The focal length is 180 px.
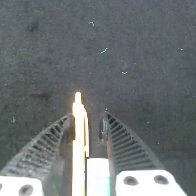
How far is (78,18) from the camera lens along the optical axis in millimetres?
203

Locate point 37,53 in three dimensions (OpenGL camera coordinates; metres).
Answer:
(-0.065, 0.047, -0.194)

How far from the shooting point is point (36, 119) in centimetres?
17.8

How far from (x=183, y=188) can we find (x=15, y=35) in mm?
221

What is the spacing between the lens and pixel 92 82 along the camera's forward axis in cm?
18.6

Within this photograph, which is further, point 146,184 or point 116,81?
point 116,81

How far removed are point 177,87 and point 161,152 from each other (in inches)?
2.55

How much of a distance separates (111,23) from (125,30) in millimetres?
17

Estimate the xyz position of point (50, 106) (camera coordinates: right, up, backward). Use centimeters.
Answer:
(-4.6, -0.9, -18.0)

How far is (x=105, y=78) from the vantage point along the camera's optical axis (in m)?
0.187

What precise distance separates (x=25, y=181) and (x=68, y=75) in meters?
0.128

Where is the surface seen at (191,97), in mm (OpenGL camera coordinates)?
(90, 0, -182)

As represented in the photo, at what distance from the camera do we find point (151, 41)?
0.643ft

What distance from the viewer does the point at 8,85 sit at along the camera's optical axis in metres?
0.186

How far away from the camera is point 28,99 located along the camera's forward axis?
0.597ft

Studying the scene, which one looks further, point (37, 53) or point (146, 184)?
point (37, 53)

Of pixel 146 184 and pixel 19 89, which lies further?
pixel 19 89

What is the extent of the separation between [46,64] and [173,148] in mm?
148

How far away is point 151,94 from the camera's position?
183 mm

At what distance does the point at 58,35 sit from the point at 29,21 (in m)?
0.038

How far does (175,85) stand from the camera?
0.185 metres
